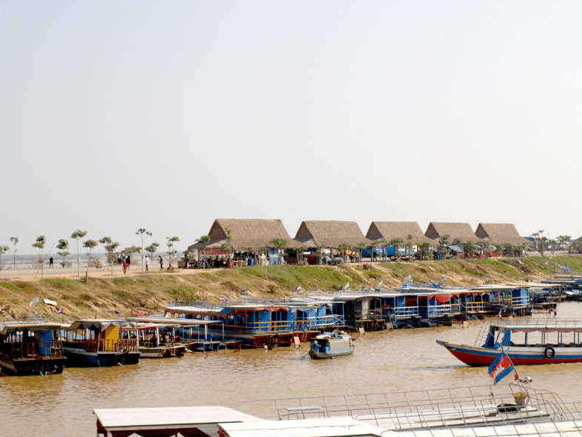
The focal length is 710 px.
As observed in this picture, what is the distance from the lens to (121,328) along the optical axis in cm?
4503

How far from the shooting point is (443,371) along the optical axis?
39.2 metres

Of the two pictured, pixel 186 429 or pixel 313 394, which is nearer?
pixel 186 429

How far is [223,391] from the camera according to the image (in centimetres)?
3458

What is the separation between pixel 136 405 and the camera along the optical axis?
101ft

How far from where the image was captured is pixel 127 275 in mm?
72593

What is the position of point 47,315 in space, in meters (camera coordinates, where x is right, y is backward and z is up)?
(-18.82, -55.07, -7.50)

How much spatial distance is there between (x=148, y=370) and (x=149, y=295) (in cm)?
2620

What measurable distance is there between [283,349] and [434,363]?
38.3 ft

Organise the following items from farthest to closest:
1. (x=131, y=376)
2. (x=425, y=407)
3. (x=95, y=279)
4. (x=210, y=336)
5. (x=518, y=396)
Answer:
(x=95, y=279), (x=210, y=336), (x=131, y=376), (x=425, y=407), (x=518, y=396)

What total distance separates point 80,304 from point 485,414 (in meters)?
47.0

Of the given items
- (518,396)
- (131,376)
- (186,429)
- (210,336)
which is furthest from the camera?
(210,336)

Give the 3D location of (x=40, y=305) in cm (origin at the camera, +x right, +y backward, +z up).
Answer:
(-2032, -5787, -710)

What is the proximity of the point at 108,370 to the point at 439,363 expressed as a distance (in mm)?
19385

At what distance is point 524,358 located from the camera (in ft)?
136

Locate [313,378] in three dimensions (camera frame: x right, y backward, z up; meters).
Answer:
(1.21, -37.67, -8.49)

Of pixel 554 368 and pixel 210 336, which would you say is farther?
pixel 210 336

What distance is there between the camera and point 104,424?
16.3 m

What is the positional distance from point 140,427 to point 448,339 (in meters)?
40.6

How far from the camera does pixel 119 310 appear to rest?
61.9m

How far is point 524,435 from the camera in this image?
16.9m

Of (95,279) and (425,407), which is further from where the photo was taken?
(95,279)

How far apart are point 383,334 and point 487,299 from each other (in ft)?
60.1
